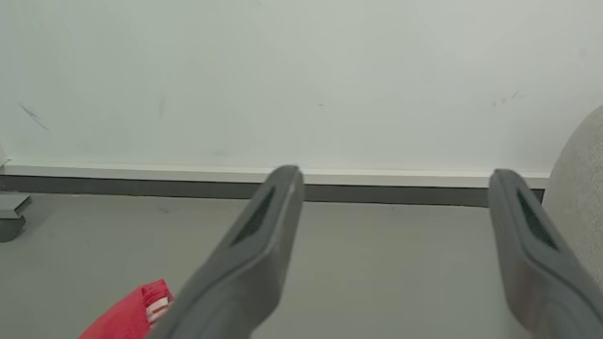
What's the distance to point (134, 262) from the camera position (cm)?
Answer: It's about 83.9 cm away.
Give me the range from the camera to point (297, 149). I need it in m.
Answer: Maybe 0.823 m.
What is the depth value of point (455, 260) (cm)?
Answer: Depth: 69.8 cm.
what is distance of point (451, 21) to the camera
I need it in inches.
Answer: It's about 24.4 in away.
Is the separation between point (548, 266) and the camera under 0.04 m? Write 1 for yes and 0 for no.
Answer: 0
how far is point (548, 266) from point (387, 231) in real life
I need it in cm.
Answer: Around 72.2 cm, point to point.
